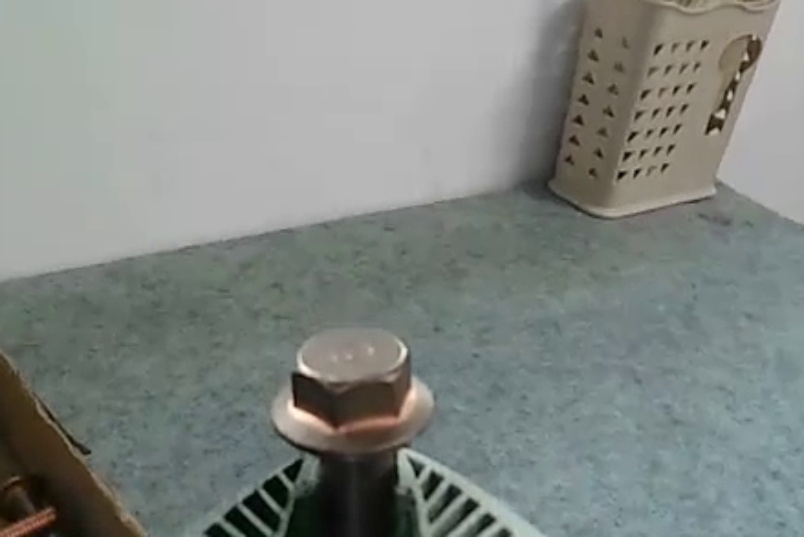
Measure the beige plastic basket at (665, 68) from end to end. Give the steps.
Physical size ≈ 16.0 cm
Opposite edges: (642, 212), (680, 8)
Apparent size = √((680 − 642)² + (212 − 8)²) = 208 px
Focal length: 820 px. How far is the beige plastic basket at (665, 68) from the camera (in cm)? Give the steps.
Depth = focal length × physical size ÷ apparent size = 820 × 16.0 ÷ 208 = 63.1 cm
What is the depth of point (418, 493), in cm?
11.5
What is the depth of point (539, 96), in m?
0.651
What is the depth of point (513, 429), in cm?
41.3
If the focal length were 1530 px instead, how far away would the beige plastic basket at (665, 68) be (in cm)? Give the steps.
Depth = focal length × physical size ÷ apparent size = 1530 × 16.0 ÷ 208 = 117.7 cm
